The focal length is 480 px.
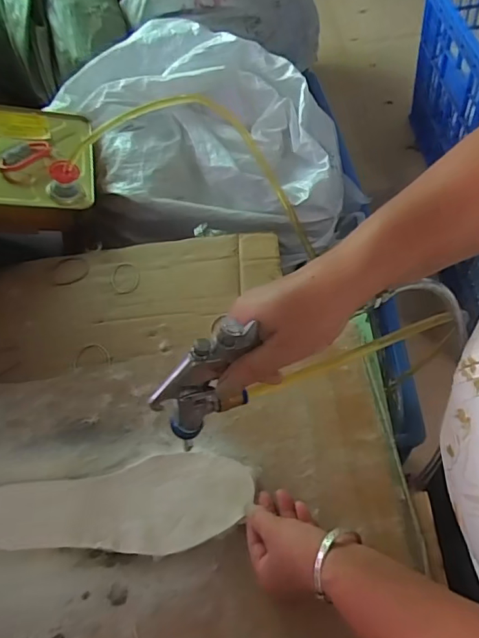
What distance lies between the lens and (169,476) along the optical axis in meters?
0.511

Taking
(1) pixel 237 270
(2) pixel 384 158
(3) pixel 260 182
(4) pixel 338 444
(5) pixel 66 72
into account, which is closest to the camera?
(4) pixel 338 444

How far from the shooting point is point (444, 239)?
334 mm

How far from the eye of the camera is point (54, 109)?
2.888 ft

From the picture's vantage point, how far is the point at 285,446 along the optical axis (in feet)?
1.753

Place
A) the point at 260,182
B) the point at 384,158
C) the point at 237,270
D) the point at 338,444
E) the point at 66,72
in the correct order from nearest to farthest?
the point at 338,444 → the point at 237,270 → the point at 260,182 → the point at 66,72 → the point at 384,158

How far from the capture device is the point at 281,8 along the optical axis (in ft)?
3.369

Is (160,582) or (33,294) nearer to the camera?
(160,582)

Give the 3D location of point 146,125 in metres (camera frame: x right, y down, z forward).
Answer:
(-0.163, -0.338, 0.843)

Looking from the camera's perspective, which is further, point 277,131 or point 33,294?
point 277,131

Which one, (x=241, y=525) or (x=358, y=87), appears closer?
(x=241, y=525)

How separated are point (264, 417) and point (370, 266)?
27.7 cm

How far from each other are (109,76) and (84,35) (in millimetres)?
203

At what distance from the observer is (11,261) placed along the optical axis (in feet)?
2.444

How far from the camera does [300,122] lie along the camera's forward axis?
78.8 cm

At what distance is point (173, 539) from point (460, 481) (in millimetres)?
297

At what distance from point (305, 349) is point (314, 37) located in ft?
3.732

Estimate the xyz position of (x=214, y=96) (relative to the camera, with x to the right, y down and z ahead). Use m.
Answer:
(-0.043, -0.380, 0.822)

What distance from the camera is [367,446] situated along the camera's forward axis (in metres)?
0.529

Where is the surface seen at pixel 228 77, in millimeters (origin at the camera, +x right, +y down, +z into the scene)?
(-19, -408, 815)

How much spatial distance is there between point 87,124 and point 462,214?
737 millimetres

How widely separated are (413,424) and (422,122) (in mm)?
1336

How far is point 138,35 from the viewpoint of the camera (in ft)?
2.903
